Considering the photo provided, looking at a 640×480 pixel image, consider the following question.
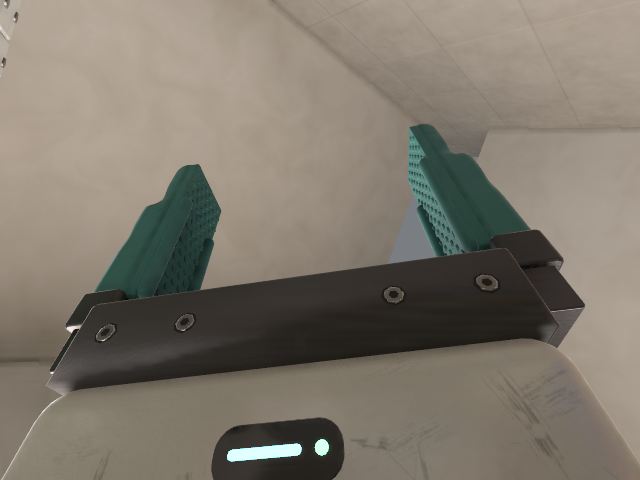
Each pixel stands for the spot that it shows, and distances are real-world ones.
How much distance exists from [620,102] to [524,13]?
110.8 cm

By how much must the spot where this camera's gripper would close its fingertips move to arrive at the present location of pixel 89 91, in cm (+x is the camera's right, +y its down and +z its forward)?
(-143.5, -89.6, 182.7)

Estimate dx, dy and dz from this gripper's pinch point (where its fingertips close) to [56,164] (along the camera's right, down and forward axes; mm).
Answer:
(-1639, -439, 1826)

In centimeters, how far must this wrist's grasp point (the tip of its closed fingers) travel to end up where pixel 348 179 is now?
332.0

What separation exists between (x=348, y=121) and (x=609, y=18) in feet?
6.481

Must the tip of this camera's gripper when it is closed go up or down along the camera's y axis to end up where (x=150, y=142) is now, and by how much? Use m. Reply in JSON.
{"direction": "up", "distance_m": 0.658}

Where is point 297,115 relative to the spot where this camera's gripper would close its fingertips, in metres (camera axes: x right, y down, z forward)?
(-0.197, -1.090, 2.701)

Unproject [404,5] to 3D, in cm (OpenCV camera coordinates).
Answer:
(54.5, -151.2, 203.9)

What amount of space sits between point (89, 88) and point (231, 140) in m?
0.943

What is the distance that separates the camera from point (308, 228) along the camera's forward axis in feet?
10.675

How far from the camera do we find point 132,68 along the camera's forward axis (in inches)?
81.60

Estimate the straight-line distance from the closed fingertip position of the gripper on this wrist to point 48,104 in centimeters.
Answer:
249.1

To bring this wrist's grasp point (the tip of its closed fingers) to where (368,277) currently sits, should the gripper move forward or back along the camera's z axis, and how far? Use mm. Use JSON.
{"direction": "back", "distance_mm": 83}

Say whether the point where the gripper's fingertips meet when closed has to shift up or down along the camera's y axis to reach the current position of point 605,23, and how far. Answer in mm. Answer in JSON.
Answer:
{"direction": "up", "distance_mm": 1114}

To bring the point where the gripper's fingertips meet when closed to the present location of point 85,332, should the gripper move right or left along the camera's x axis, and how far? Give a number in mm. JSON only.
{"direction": "left", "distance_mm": 45}

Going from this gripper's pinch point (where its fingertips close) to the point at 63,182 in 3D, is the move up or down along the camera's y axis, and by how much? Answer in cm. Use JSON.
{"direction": "up", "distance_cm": 33.5}

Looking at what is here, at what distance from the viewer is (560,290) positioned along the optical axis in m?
0.068

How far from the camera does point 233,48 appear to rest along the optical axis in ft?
7.864

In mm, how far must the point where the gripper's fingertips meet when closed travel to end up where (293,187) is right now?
2921

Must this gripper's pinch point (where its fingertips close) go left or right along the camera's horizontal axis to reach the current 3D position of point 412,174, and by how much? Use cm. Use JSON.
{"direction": "right", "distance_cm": 4.7}
